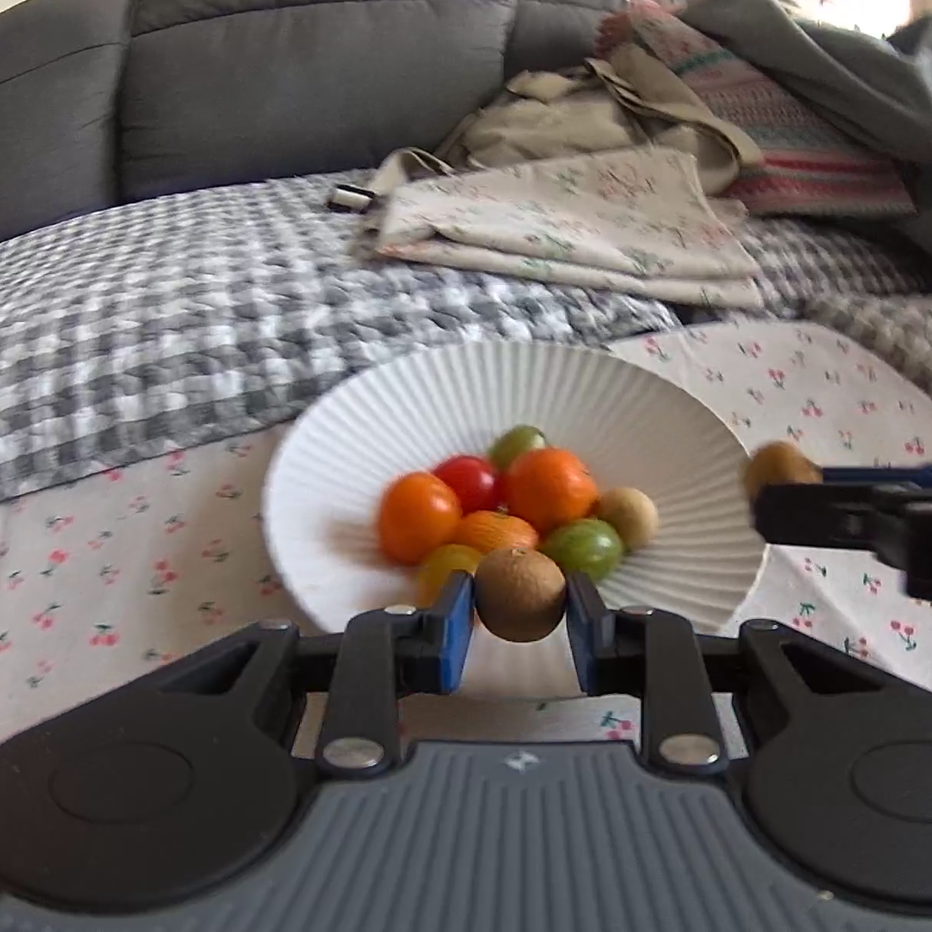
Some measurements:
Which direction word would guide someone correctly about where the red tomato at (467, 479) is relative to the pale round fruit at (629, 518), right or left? left
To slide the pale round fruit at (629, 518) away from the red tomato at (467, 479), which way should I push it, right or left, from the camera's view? right
